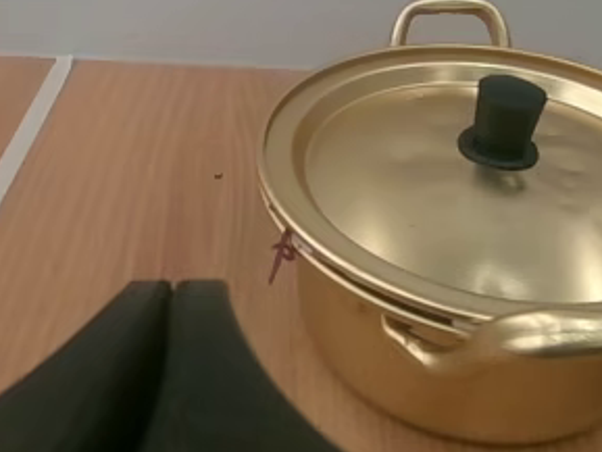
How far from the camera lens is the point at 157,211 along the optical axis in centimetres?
37.0

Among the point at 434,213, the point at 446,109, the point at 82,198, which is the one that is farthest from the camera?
the point at 82,198

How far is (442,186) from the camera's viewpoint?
0.27m

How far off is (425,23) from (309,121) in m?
0.19

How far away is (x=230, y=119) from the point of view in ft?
1.44

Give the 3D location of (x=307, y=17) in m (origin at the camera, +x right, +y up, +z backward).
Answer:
(0.003, 0.122, -0.464)

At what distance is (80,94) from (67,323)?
0.595ft

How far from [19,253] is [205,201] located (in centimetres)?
8.6

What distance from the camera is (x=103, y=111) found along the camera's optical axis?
0.44 meters

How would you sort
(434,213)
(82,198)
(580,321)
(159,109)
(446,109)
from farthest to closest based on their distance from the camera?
1. (159,109)
2. (82,198)
3. (446,109)
4. (434,213)
5. (580,321)

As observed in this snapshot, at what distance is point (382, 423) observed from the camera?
28.4cm

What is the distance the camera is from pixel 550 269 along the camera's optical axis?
0.24 metres

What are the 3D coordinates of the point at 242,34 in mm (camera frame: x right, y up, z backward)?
(-35, 114, -471)

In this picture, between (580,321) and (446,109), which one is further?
(446,109)

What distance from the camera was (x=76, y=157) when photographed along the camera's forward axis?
1.315ft

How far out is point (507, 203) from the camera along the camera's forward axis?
0.26 meters

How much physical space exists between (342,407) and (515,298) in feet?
0.28

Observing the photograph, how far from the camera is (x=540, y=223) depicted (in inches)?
10.04

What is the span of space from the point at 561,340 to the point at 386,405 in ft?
0.30

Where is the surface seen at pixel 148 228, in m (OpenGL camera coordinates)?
(-0.068, 0.000, -0.360)

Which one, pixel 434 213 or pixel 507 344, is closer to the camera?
pixel 507 344

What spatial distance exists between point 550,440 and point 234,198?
174mm

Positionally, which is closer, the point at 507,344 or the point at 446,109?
the point at 507,344
